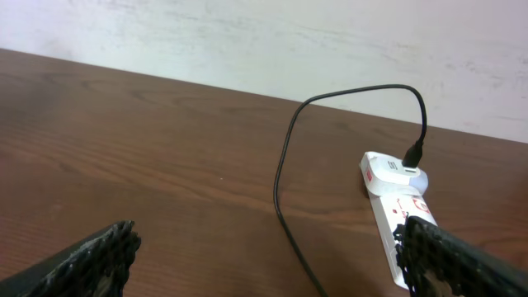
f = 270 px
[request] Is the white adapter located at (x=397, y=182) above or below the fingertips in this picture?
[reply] In the picture, the white adapter located at (x=397, y=182) is above the fingertips.
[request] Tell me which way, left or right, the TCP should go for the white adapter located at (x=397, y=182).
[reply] Right for the white adapter located at (x=397, y=182).
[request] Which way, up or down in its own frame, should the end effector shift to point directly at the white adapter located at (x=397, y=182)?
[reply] It's down.
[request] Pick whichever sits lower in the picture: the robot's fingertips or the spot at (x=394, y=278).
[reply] The spot at (x=394, y=278) is lower in the picture.
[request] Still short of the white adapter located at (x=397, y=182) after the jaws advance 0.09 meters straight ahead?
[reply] yes
